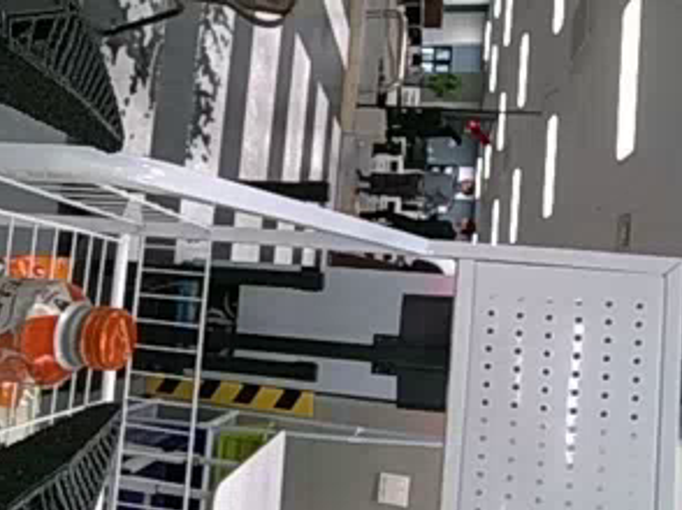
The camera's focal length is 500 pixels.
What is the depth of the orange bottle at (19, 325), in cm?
29.8
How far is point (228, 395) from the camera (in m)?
2.261
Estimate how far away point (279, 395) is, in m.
2.208
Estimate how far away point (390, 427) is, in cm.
211.1
